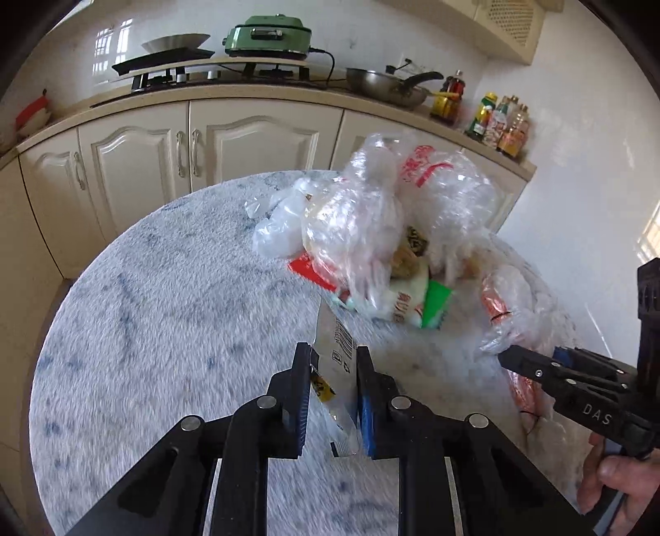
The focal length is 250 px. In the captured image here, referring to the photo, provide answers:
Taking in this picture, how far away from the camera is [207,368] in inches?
4.80

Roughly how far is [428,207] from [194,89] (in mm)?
632

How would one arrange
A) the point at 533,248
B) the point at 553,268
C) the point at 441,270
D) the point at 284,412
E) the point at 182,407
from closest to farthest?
the point at 284,412
the point at 182,407
the point at 441,270
the point at 553,268
the point at 533,248

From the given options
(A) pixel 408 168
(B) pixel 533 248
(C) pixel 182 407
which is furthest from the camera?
(B) pixel 533 248

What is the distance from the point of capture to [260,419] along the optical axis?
64 mm

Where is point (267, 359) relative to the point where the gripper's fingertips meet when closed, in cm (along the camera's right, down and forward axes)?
(-3.6, 0.4, 0.4)

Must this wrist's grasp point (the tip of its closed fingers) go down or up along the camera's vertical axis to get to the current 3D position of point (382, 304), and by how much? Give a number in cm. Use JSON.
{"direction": "up", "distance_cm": 2.5}

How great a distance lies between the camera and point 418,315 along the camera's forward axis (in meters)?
0.149

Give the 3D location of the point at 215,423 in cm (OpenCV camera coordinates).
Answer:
(-3.6, 4.2, 6.7)

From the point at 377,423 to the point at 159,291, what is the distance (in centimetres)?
15.4

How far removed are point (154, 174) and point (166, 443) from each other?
770 mm

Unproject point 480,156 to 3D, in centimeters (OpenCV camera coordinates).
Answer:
(49.5, -44.1, 67.5)

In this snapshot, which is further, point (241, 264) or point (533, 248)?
point (533, 248)

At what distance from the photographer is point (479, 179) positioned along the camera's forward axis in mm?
136

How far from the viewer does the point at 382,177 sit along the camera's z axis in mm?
126

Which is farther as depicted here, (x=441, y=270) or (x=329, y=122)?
(x=329, y=122)

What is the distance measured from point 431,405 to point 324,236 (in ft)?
0.386

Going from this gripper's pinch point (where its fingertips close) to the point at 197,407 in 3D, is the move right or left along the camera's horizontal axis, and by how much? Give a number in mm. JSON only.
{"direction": "left", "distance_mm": 67}

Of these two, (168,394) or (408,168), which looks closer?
(168,394)

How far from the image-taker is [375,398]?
77 millimetres

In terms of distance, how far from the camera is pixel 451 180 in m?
0.142

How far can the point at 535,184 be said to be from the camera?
73.5 cm

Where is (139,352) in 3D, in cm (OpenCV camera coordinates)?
(-11.0, 3.7, 11.3)

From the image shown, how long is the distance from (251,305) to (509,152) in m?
1.074

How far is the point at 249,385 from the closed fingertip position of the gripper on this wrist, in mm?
46

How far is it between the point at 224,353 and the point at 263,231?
9.8cm

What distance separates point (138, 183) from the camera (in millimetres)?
552
